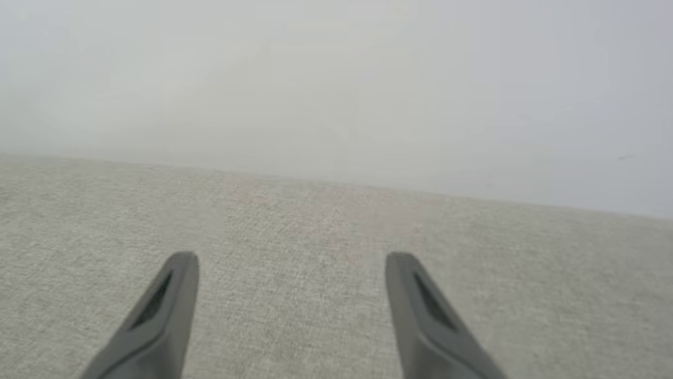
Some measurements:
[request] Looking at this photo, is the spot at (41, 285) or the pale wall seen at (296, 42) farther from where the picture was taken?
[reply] pale wall seen at (296, 42)
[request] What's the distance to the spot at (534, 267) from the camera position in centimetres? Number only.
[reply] 23.3
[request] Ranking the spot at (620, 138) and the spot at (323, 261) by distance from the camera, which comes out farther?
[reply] spot at (620, 138)
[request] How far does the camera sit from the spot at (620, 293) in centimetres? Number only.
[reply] 21.5
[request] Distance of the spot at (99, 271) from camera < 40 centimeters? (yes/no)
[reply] Yes
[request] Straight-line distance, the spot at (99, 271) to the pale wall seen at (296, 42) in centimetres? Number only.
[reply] 31.3
